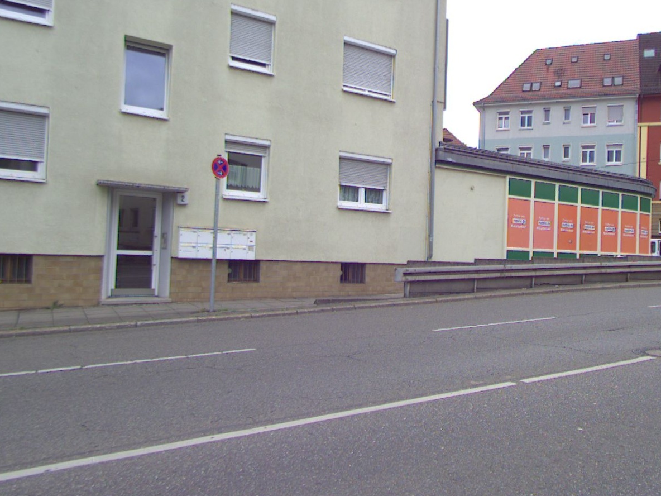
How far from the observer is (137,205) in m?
16.5

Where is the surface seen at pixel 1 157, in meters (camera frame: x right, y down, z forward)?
(-6.28, -1.68, 11.20)

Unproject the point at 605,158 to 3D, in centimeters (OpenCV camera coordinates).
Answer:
(2460, -765, 4695)

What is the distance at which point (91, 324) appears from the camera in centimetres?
953

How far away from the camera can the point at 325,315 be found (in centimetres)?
1017

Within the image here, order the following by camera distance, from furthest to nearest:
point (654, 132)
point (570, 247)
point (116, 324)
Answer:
point (654, 132), point (570, 247), point (116, 324)

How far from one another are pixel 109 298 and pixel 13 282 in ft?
5.48

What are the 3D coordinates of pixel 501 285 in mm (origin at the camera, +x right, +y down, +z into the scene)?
(4561, 960, 14363)

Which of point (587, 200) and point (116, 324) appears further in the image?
point (587, 200)

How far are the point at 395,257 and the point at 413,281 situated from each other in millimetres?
1942

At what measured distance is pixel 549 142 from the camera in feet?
161

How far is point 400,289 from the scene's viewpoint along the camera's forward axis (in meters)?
12.9

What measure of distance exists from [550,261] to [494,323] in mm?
7078

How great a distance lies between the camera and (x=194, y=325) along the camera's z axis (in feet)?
31.1

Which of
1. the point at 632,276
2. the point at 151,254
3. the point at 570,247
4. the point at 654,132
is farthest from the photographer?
the point at 654,132

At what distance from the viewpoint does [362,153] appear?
14.4 metres

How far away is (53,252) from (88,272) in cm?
73

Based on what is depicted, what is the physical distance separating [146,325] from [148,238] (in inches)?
129

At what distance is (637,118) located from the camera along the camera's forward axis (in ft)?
150

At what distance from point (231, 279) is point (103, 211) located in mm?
2996

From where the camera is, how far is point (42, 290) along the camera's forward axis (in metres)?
11.3

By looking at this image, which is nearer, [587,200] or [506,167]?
[506,167]

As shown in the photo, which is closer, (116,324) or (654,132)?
(116,324)
